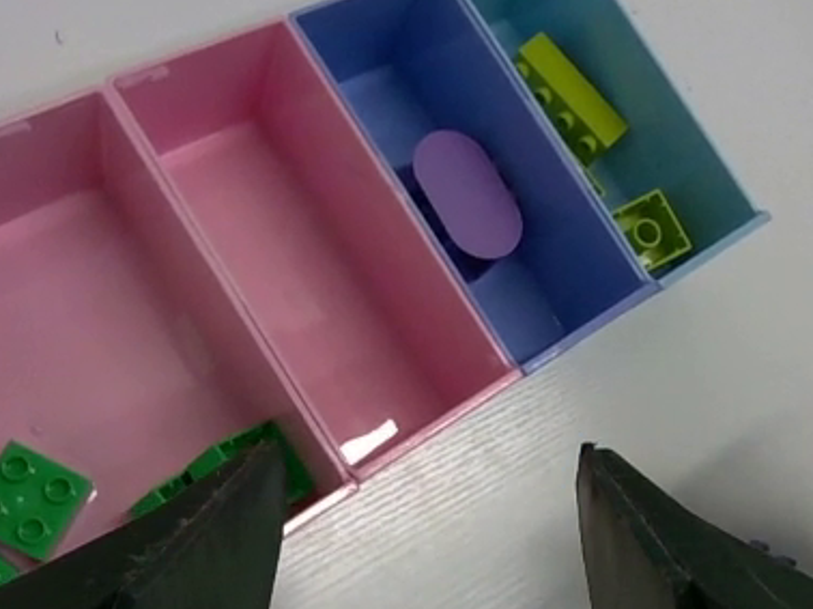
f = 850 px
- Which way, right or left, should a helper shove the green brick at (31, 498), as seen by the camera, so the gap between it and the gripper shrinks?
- Right.
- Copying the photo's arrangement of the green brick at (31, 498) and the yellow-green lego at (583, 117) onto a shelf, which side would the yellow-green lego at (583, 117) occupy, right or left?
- Right.
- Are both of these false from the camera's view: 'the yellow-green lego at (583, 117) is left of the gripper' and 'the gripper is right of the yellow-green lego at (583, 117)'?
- Yes.
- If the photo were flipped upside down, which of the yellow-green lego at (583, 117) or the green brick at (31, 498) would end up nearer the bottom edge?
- The yellow-green lego.
